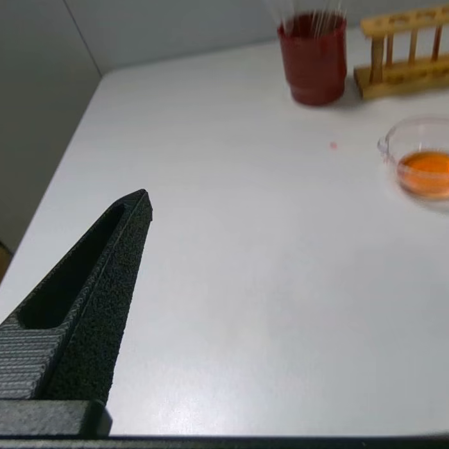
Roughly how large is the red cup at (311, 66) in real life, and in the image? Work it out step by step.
Real size ≈ 11.0 cm
Edge pixels: (311, 13), (311, 104)
Apparent size = 104 - 13 = 91 px
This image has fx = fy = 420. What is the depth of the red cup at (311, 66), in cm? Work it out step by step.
Depth = focal length × real size / apparent size = 420 × 11.0 / 91 = 50.8 cm
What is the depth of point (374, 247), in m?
0.355
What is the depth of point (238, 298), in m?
0.342
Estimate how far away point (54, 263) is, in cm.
40.5
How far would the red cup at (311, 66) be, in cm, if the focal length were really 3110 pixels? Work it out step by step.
Depth = focal length × real size / apparent size = 3110 × 11.0 / 91 = 375.9 cm
